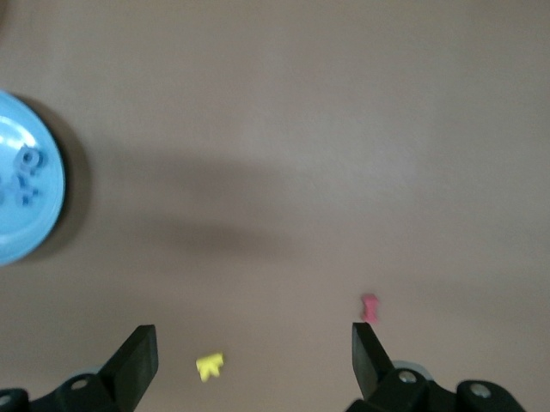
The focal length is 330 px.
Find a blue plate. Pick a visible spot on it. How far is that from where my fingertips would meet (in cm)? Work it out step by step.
Where the fingertips would meet: at (254, 328), depth: about 16.4 cm
Blue plate: at (31, 165), depth: about 37.2 cm
Ahead = object depth - fingertip depth = 37.2 - 16.4 = 20.8 cm
Right of the fingertips: about -26.6 cm
Down from the fingertips: about -10.7 cm
Straight-line distance = sqrt(ahead^2 + right^2 + down^2) = sqrt(20.8^2 + (-26.6)^2 + (-10.7)^2) = 35.4 cm
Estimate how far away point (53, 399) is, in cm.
9.9
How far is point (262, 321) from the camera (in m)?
0.405
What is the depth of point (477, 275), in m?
0.398
